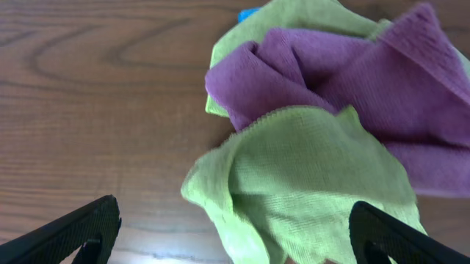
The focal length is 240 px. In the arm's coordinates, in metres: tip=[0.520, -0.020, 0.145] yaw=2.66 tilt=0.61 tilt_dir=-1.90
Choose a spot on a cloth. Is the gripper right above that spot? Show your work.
Cloth: at (288, 215)
Where the gripper would land: (245, 197)
Gap right in the image ≈ 0.033 m
Gap up in the image ≈ -0.016 m
Image right, in the arm's axes = (cos(yaw), sin(yaw)) = (cos(2.66), sin(2.66)) = (-0.886, 0.463)
Image up, in the arm's axes = (-sin(yaw), cos(yaw)) = (-0.463, -0.886)
Move = gap right * image right + gap up * image up = 0.033 * (-0.886, 0.463) + (-0.016) * (-0.463, -0.886) = (-0.022, 0.029) m
New position = tip + move = (0.520, -0.020) + (-0.022, 0.029) = (0.498, 0.009) m
Distance to move = sqrt((-0.022)^2 + 0.029^2) = 0.036 m
Lined up (within 0.02 m)? 0.036 >= 0.02, so no
